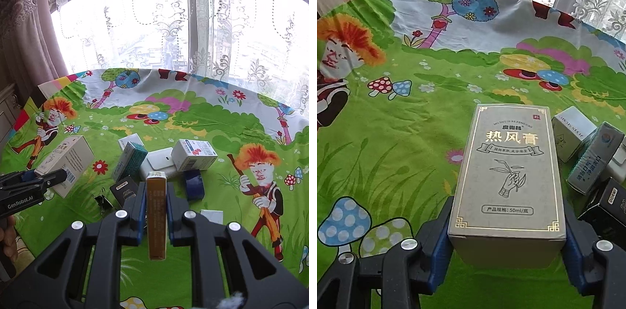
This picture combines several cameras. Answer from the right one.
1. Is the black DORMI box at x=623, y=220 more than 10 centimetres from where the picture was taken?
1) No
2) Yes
2
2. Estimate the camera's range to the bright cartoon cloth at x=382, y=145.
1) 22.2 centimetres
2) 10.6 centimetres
1
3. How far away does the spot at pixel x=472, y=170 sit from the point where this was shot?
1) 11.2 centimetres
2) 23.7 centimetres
1
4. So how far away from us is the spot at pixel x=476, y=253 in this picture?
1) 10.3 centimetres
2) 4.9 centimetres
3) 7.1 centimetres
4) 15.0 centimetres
1
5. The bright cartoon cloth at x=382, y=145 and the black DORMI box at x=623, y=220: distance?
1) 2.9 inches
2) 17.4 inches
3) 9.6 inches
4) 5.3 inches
3
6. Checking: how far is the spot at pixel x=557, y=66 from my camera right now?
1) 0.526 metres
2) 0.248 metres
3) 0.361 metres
3
